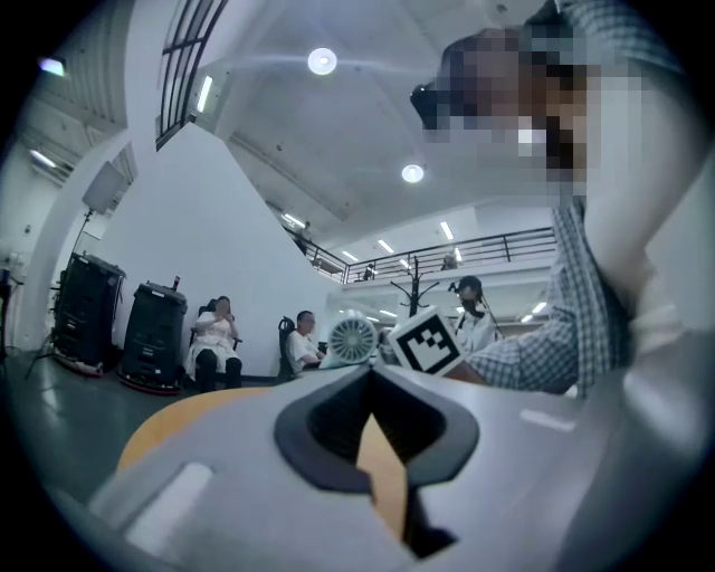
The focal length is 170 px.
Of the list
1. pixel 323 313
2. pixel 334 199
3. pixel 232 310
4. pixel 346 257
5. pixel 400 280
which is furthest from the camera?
pixel 346 257

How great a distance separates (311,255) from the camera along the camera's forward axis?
4.88m

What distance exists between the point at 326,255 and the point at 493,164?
223.77 inches

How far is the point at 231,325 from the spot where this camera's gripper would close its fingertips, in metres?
2.31

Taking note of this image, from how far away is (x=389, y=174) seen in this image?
435.7cm

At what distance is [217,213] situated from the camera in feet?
6.12

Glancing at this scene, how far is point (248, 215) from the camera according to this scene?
7.380 feet

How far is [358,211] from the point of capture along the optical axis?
5905mm

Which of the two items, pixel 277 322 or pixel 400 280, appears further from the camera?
pixel 400 280

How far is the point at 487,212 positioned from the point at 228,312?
5502 millimetres

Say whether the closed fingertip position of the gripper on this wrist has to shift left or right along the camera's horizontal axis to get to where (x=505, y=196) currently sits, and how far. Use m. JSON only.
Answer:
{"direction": "right", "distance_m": 3.542}

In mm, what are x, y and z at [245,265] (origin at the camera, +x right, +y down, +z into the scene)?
(-1745, -288, 2194)

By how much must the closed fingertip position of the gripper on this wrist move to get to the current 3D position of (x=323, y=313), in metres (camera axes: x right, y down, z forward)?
(-0.775, 0.512, 3.105)

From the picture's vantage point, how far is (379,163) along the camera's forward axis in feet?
13.54

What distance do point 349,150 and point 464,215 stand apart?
397.6cm

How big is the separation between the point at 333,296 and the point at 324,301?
88.79 inches

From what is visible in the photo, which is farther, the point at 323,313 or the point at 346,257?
the point at 346,257

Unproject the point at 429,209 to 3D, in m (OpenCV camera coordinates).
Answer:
(1.903, -2.143, 4.360)

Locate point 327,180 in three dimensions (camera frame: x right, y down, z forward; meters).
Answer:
(-1.131, -3.406, 4.906)

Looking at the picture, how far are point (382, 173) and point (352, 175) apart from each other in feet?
3.08

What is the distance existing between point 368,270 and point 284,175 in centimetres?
437.7

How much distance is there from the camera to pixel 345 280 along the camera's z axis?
5.76 metres

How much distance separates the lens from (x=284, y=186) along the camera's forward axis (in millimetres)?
5208

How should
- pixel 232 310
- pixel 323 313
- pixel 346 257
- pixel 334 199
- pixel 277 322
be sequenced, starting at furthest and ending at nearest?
pixel 346 257 → pixel 334 199 → pixel 323 313 → pixel 277 322 → pixel 232 310

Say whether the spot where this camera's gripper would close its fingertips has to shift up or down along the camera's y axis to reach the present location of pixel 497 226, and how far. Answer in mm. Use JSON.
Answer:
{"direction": "up", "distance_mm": 1435}

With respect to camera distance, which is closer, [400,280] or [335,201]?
[400,280]

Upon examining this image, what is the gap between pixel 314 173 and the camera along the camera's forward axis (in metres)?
4.73
